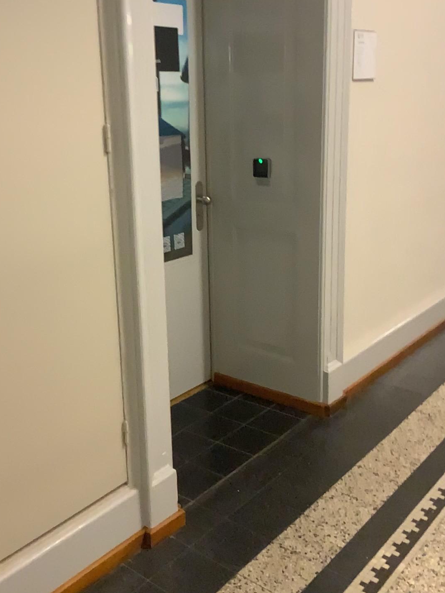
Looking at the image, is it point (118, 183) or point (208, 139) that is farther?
point (208, 139)

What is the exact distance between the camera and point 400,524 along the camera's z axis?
94.4 inches

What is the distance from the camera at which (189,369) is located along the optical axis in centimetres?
344

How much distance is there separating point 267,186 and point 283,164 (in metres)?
0.14

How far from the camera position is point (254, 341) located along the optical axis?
10.9 feet

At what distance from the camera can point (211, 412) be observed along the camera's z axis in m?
3.22

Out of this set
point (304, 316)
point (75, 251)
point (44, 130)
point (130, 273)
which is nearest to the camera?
point (44, 130)

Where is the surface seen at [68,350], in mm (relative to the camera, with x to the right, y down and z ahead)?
(-452, 160, 1931)

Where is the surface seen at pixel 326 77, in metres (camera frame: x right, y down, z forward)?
(0.44, -0.93, 2.78)

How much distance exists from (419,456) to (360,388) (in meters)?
0.66

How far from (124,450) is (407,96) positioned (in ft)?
7.80

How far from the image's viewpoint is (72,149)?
180 centimetres

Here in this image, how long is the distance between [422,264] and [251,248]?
1.33 m

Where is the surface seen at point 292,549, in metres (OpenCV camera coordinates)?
(0.23, 0.84, 2.27)

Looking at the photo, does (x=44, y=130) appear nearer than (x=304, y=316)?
Yes

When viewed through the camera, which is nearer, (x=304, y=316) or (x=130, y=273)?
(x=130, y=273)

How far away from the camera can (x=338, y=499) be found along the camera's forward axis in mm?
2530

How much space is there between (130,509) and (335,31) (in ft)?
6.71

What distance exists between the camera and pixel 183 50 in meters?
3.05

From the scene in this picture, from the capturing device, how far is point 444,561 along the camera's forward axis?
2224mm

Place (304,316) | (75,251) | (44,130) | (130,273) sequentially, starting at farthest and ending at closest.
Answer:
(304,316)
(130,273)
(75,251)
(44,130)

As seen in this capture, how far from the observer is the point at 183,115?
10.3ft

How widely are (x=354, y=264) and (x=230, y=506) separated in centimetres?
137
